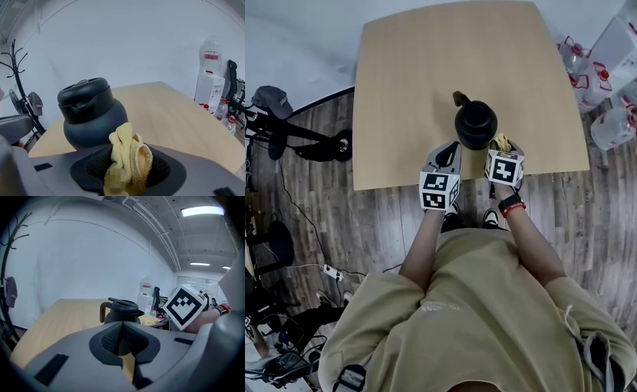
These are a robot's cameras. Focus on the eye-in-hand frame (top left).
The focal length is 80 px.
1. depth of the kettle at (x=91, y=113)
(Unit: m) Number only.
0.107
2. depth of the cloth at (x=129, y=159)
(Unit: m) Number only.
0.077
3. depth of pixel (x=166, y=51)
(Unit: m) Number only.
0.791
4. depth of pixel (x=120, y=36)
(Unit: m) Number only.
0.787
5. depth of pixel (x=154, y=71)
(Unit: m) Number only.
0.906
